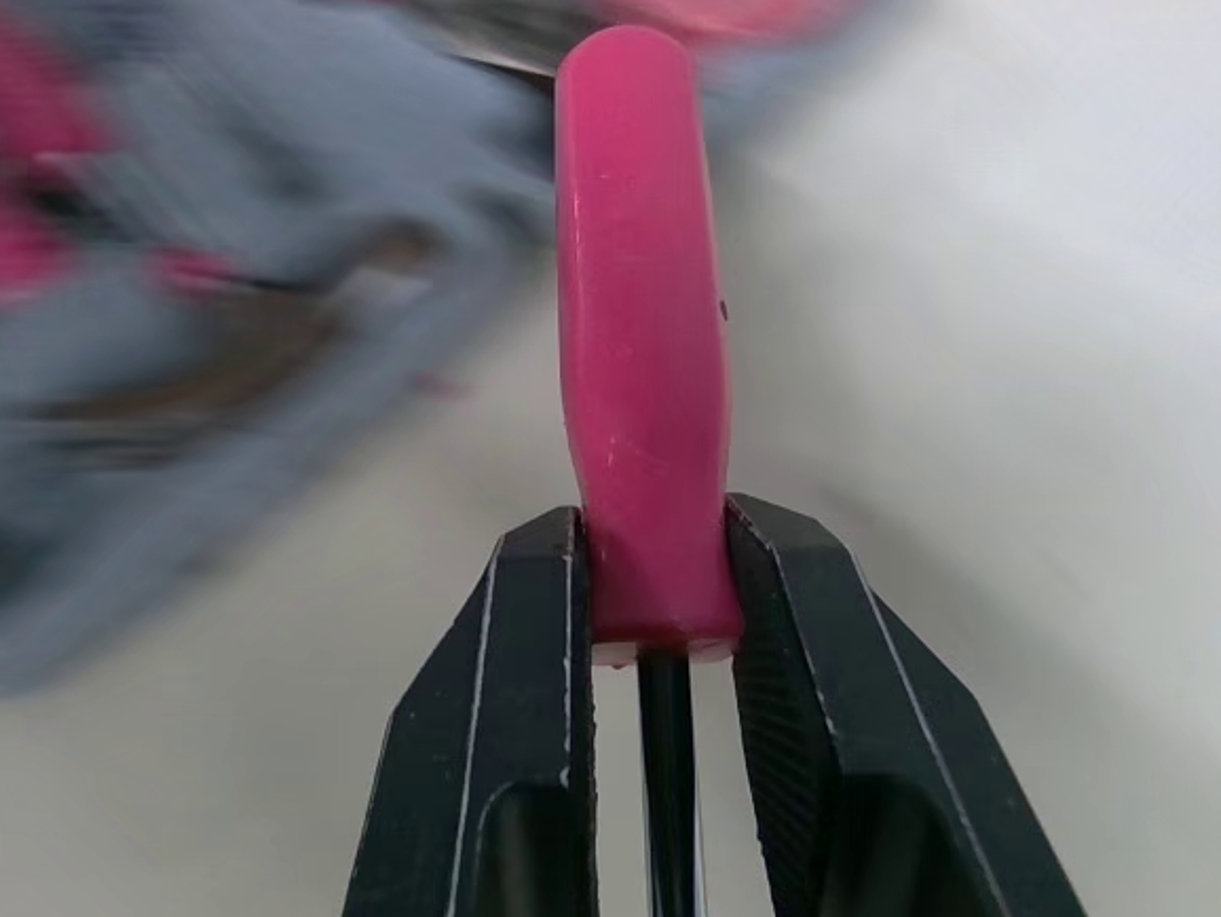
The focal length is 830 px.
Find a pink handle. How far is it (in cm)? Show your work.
Pixel: (641, 315)
Edge pixels: (560, 340), (720, 331)
Size in the image = sqrt((720 - 560)^2 + (340 - 331)^2) = 160 px
Actual size: about 1.9 cm
Distance = focal length * actual size / size in the image = 830 * 1.9 / 160 = 9.9 cm
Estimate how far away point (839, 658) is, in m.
0.065
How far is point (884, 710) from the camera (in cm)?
6.1
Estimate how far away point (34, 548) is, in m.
0.141
